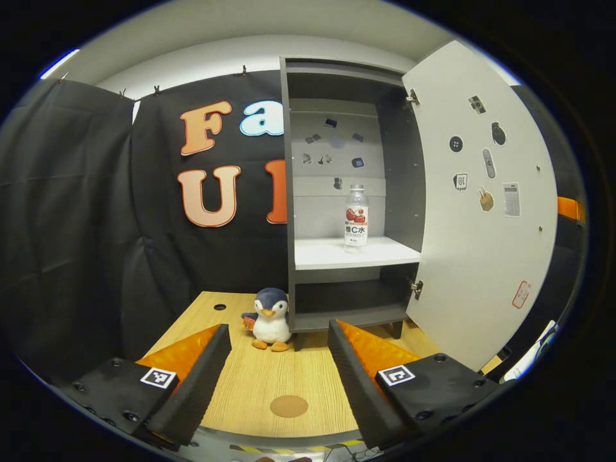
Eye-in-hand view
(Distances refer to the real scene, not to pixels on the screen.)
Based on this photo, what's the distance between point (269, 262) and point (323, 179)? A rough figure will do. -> 50 cm
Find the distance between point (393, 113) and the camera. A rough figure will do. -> 56 cm
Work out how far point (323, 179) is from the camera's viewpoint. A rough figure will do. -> 72 cm
